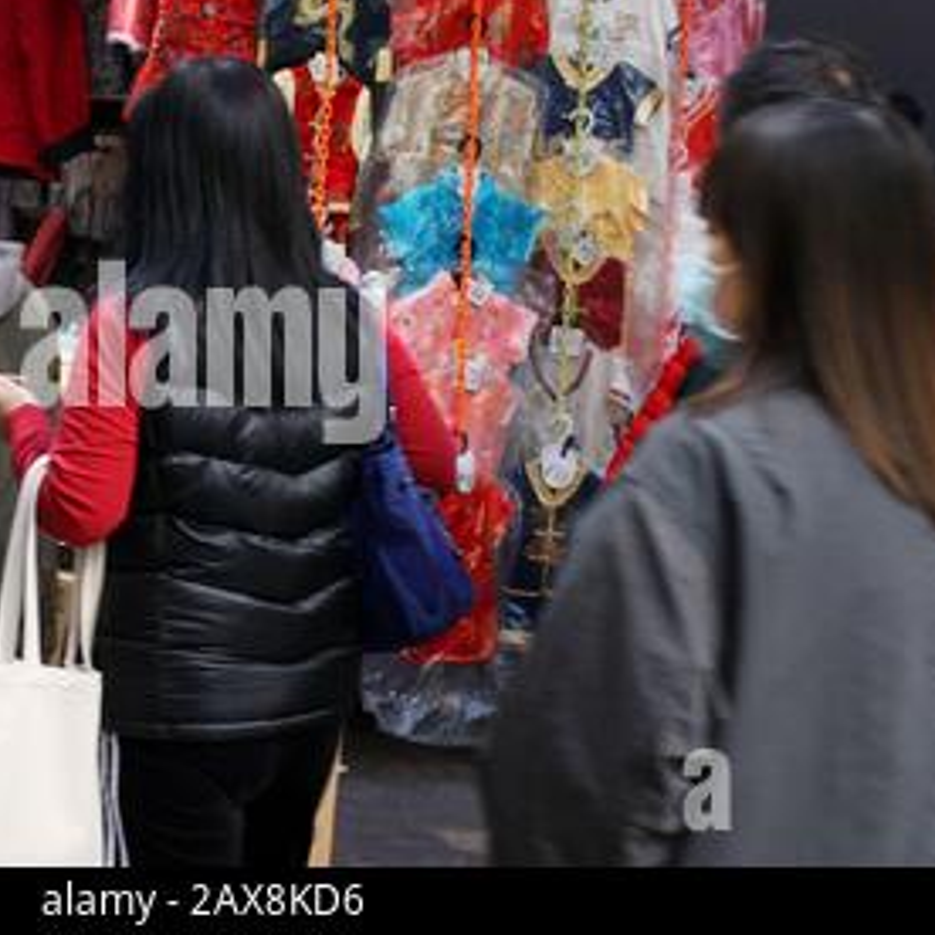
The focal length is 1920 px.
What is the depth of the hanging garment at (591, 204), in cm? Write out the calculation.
Edge pixels: (535, 196), (649, 196)
True span ~ 29.9 cm
Span in the image = 649 - 535 = 114 px
Distance from the camera = focal length * true span / span in the image = 1920 * 29.9 / 114 = 503.6 cm
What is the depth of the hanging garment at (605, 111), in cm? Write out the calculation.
Edge pixels: (541, 105), (656, 105)
True span ~ 30.2 cm
Span in the image = 656 - 541 = 115 px
Distance from the camera = focal length * true span / span in the image = 1920 * 30.2 / 115 = 504.2 cm
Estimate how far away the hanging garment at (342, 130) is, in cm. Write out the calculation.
Edge pixels: (301, 63), (349, 204)
True span ~ 39.0 cm
Span in the image = sqrt((349 - 301)**2 + (204 - 63)**2) = 149 px
Distance from the camera = focal length * true span / span in the image = 1920 * 39.0 / 149 = 502.6 cm
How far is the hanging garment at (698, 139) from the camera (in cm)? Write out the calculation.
Edge pixels: (705, 85), (694, 183)
True span ~ 26.0 cm
Span in the image = sqrt((705 - 694)**2 + (183 - 85)**2) = 99 px
Distance from the camera = focal length * true span / span in the image = 1920 * 26.0 / 99 = 504.2 cm
